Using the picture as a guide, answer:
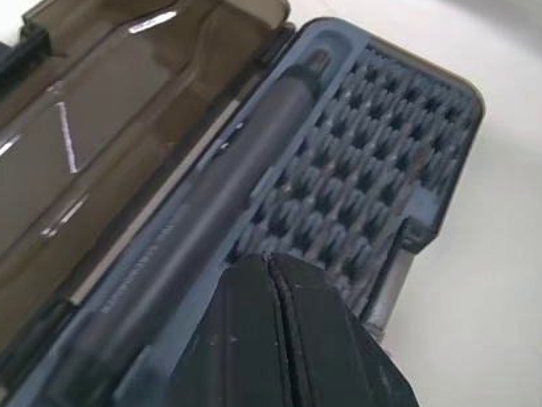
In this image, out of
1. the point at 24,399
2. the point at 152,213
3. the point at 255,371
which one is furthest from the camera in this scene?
the point at 152,213

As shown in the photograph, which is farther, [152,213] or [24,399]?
[152,213]

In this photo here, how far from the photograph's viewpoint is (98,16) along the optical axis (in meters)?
0.24

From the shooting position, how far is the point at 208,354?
0.213 feet

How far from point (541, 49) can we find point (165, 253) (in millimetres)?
272

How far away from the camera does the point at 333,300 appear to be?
0.07 m

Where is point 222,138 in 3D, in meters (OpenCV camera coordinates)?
(-0.019, -0.025, 0.205)

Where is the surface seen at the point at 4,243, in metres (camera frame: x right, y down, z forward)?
(-0.094, 0.014, 0.174)

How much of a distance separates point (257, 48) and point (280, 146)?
0.243 ft

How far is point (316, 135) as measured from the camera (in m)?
0.21

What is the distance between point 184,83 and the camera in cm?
23.1

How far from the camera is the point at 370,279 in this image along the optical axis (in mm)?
183

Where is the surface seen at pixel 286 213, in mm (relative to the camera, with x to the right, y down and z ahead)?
(5, 4, 188)

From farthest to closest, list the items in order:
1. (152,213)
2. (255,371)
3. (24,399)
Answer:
(152,213)
(24,399)
(255,371)

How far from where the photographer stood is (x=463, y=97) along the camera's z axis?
0.24 meters

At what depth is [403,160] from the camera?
21.4 cm

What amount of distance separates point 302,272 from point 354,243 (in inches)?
4.26

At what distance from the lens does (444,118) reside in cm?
23.0

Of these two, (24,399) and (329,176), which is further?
(329,176)

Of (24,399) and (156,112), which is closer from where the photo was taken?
(24,399)

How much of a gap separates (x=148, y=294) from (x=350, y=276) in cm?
6.9

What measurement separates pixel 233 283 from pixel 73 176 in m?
0.14
